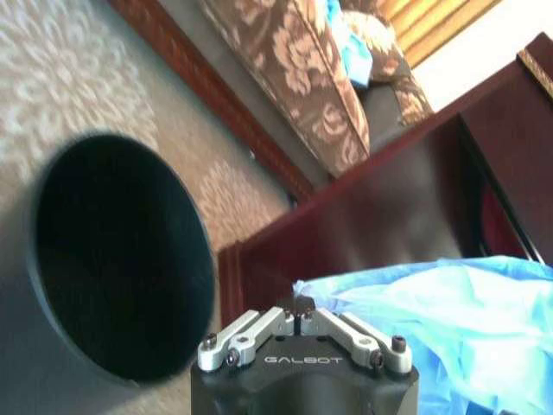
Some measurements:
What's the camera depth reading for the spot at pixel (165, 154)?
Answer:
By my estimate, the spot at pixel (165, 154) is 772 mm from the camera.
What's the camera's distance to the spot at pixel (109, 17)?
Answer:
Seen from the camera, the spot at pixel (109, 17) lies at a depth of 734 mm.
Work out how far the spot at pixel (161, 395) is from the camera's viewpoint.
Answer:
From the viewpoint of this photo, the spot at pixel (161, 395) is 533 mm away.
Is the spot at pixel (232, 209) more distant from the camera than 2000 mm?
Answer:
Nope.
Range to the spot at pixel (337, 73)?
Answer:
The z-distance from the camera to the spot at pixel (337, 73) is 880 mm.
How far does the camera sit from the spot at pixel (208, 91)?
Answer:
Seen from the camera, the spot at pixel (208, 91) lies at a depth of 855 mm.
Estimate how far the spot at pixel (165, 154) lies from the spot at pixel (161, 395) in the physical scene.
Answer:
The estimated distance from the spot at pixel (165, 154) to the spot at pixel (161, 395) is 458 mm.
